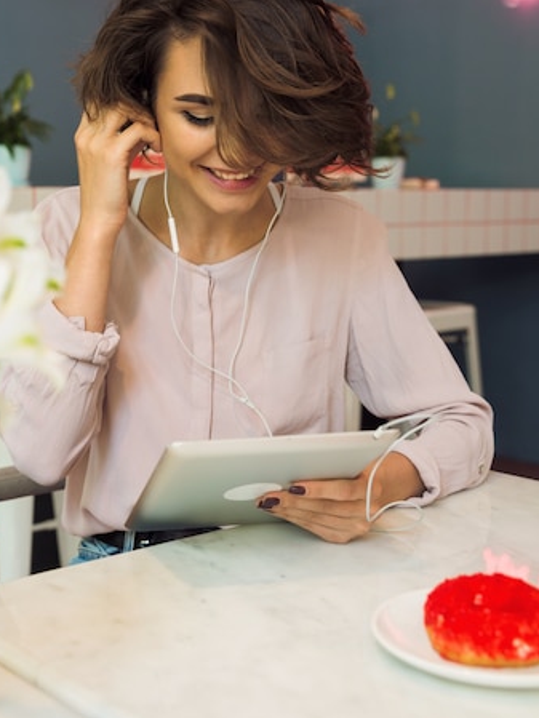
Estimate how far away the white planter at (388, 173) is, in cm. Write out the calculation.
Edge pixels: (388, 157), (388, 189)
Real size ≈ 12.0 cm
Size in the image = 189 − 157 = 32 px
Focal length ≈ 1020 px
Distance from the camera = focal length × real size ÷ size in the image = 1020 × 12.0 ÷ 32 = 382.5 cm
